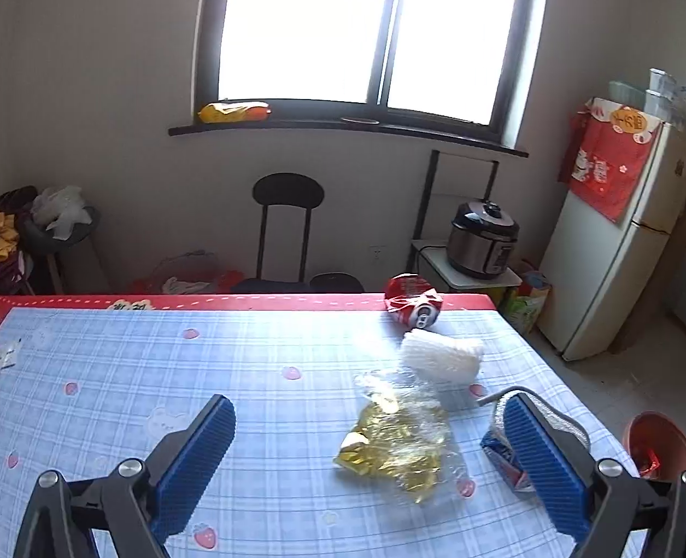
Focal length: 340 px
Work out how far pixel (155, 244) is from the camera's viewpoint. Give it in feet.

About 4.0 feet.

What's the depth to pixel (558, 207), in feet?

About 5.4 feet.

Where along the depth axis is pixel (406, 16), counting from the camera, in feet?

About 3.6 feet.

Next, the distance between pixel (392, 121) and pixel (558, 207). Give it in feet.

About 3.6 feet.

How far away does pixel (309, 524) sit from the point where this was shot, in feet?

About 0.9 feet.

What is the true 3D distance from pixel (155, 244) to pixel (406, 16), in feet?

About 4.6 feet.

